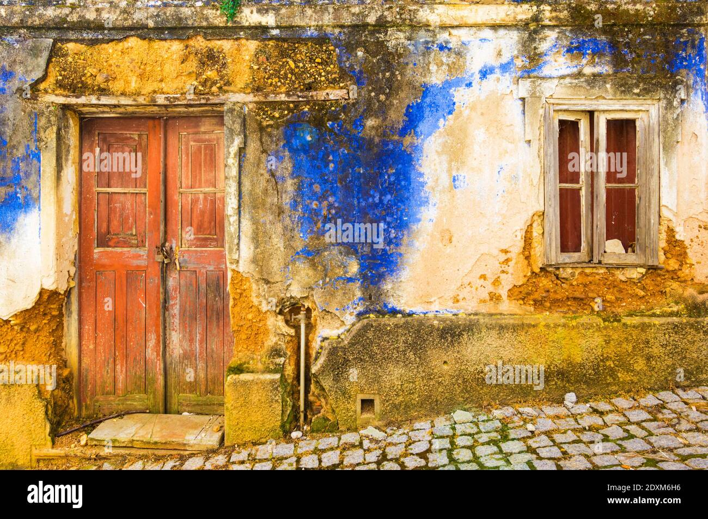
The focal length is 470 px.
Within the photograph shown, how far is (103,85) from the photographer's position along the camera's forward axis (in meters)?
4.07

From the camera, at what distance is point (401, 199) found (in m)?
4.12

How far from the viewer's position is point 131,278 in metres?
4.38

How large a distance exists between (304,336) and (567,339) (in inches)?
91.4

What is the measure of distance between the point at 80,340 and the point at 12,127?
1976 mm

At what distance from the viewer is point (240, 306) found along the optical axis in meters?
4.09

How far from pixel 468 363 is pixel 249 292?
2010 mm

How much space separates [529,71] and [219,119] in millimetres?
2825

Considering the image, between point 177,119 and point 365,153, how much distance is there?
5.97ft

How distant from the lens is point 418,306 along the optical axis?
414 centimetres

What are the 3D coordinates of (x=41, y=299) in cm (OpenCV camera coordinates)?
(-273, 35, 409)

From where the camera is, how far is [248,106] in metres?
4.09

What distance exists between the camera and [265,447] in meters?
3.89

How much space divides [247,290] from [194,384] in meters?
1.12

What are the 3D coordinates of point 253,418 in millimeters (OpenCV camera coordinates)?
(-854, 1352, 3977)

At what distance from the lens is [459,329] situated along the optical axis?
13.4 feet

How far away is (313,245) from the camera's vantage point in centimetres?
411

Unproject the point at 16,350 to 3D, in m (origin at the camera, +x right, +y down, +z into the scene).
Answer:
(-2.94, 0.80, 4.07)
